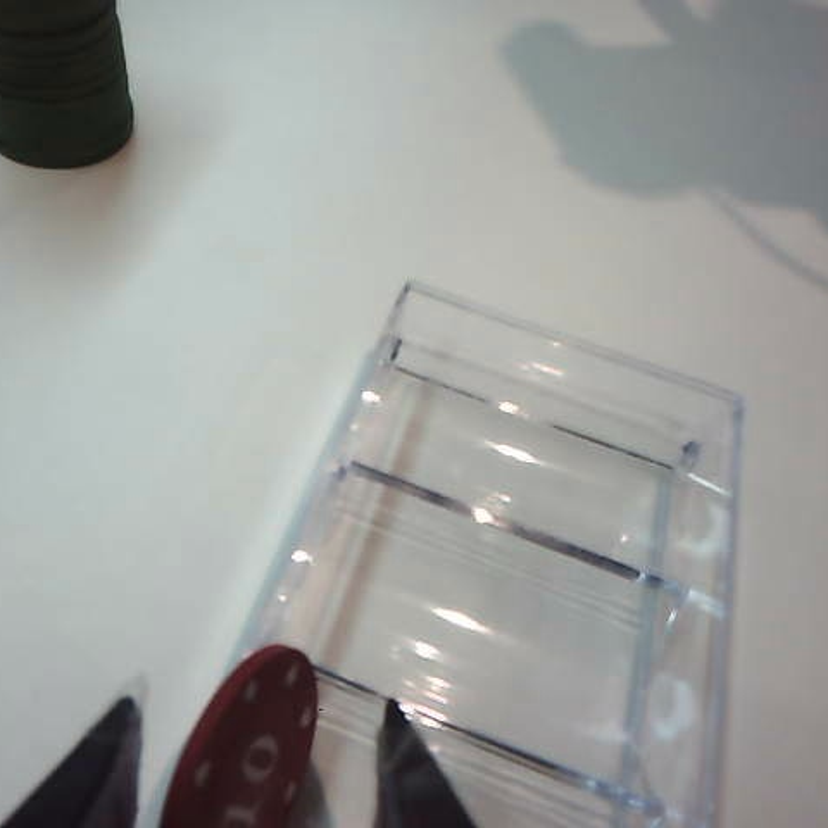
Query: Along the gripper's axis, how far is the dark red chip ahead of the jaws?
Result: Approx. 1.0 cm.
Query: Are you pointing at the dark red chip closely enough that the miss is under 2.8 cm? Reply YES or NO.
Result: YES.
